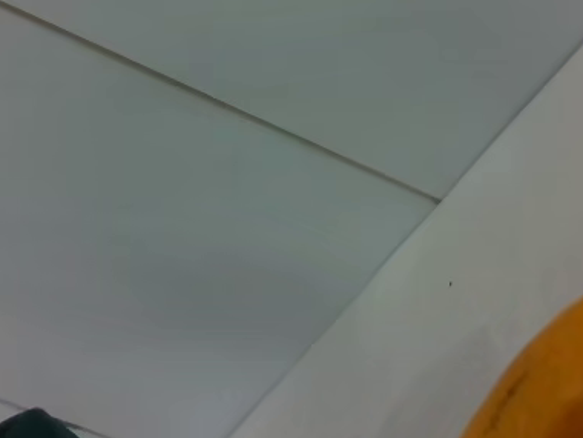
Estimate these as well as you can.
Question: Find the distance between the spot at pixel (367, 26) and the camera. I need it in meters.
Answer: 0.425 meters

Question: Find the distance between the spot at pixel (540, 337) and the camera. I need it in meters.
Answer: 0.293 meters

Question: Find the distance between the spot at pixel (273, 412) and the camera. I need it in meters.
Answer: 0.646 meters

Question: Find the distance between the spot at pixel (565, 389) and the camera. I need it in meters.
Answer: 0.276 meters

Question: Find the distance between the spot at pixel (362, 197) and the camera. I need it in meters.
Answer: 0.512 meters

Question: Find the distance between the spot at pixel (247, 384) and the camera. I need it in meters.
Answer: 0.659 meters

